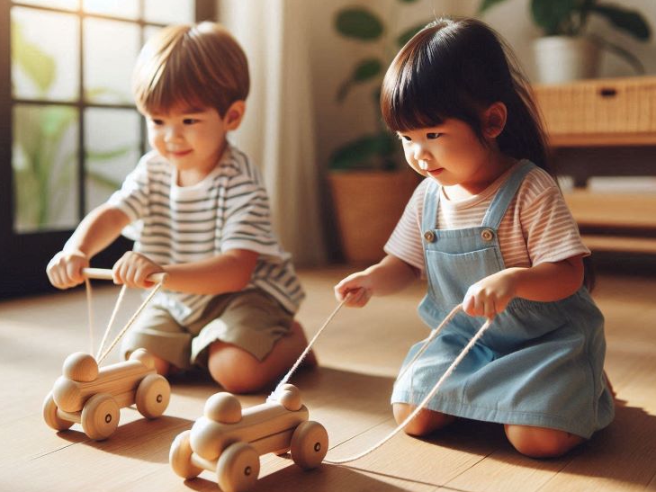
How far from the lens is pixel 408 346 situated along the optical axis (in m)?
1.64

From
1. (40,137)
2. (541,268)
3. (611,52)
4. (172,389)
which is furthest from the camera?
(611,52)

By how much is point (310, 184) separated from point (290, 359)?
1.46m

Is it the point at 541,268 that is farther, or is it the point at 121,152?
the point at 121,152

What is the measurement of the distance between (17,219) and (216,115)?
1059 mm

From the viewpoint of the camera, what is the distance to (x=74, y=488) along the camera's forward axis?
901mm

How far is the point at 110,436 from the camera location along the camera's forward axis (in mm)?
1074

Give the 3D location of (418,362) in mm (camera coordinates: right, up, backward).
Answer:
(120, -153, -1148)

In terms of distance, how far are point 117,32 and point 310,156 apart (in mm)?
715

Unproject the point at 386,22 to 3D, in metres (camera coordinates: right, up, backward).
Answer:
(0.21, 0.82, -3.20)

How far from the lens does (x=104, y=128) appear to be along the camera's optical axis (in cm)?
244

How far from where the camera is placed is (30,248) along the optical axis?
2149mm

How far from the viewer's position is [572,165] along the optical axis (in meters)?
2.94

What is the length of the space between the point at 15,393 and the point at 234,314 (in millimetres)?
345

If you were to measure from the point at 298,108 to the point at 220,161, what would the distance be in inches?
52.5

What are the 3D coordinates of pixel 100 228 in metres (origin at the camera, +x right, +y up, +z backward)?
(-0.35, 0.03, -1.34)

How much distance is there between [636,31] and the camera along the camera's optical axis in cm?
263

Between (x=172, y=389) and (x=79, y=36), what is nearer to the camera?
(x=172, y=389)

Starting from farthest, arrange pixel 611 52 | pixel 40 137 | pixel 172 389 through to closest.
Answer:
pixel 611 52 > pixel 40 137 > pixel 172 389

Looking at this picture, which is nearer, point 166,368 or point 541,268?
point 541,268

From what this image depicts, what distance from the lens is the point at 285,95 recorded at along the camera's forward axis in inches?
106

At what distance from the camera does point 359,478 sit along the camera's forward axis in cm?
95

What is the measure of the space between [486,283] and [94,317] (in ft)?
3.76
